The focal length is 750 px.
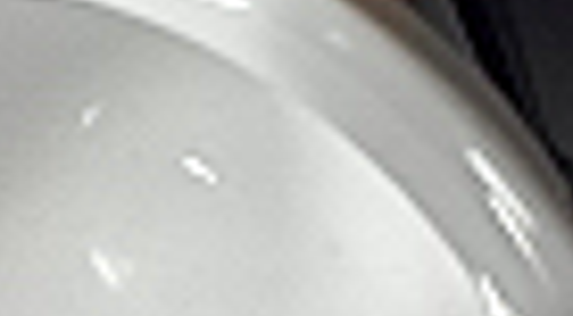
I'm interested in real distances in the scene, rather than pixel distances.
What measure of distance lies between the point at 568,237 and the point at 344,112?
35mm

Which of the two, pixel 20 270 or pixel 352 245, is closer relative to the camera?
pixel 352 245

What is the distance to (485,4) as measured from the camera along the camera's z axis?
2.174 feet

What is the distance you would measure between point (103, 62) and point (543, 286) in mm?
103

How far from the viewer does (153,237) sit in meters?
0.17

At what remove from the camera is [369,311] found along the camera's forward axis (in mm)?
161

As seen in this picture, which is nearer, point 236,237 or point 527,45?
point 236,237

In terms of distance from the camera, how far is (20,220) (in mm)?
178

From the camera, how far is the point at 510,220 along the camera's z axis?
3.85 inches

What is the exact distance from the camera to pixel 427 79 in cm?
9.9

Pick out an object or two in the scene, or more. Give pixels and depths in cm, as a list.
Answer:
- white bowl [45, 178]: 17.5 cm

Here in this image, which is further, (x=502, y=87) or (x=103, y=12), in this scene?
(x=502, y=87)

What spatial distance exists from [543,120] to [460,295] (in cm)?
51.5

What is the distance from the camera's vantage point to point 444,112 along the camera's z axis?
0.323ft

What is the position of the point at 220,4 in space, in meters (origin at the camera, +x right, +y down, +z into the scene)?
(-0.009, -0.021, 0.102)

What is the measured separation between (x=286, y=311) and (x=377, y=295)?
0.83 inches

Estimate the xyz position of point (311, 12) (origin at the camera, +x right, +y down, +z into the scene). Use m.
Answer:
(0.003, -0.019, 0.100)

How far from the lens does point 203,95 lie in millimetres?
162
